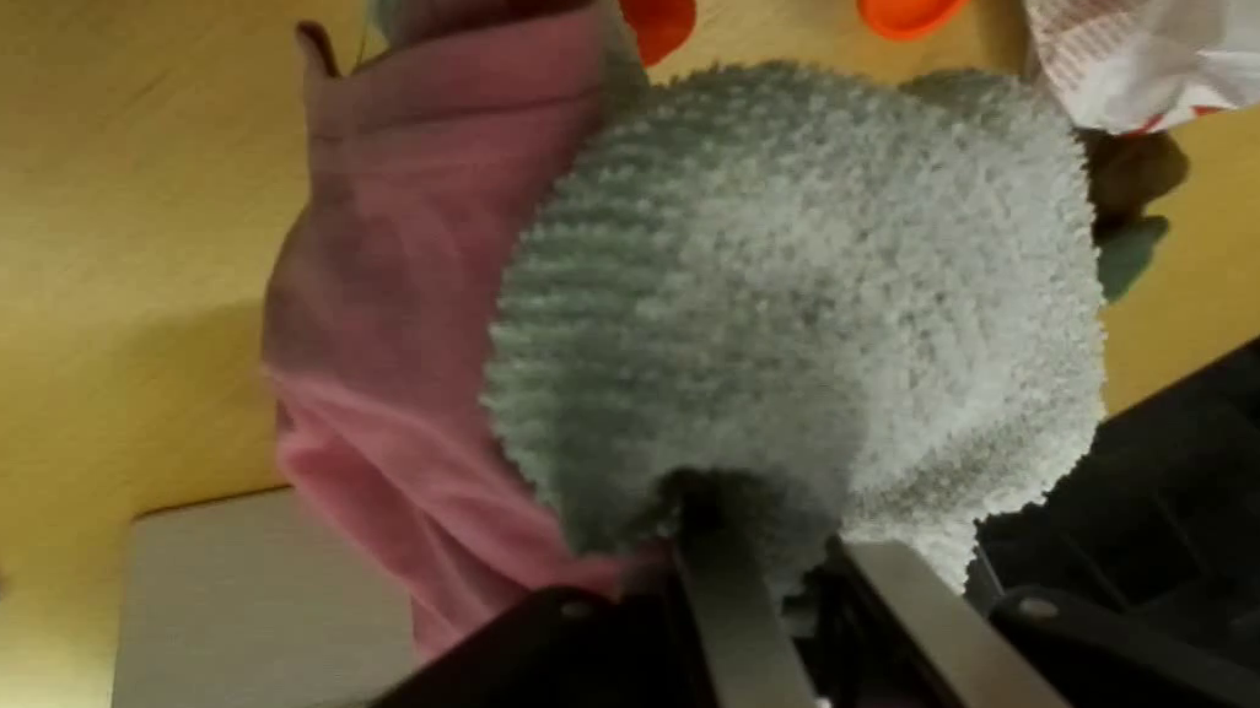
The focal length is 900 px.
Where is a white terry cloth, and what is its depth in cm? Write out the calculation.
Position in the image: (805, 293)
Edge pixels: (793, 64), (793, 578)
Size in the image = 578 - 64 = 514 px
True size: about 7.7 cm
Distance from the camera = focal length * true size / size in the image = 900 * 7.7 / 514 = 13.5 cm
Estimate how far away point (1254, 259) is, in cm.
68.2
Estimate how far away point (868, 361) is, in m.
0.132
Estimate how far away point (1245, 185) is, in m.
0.611
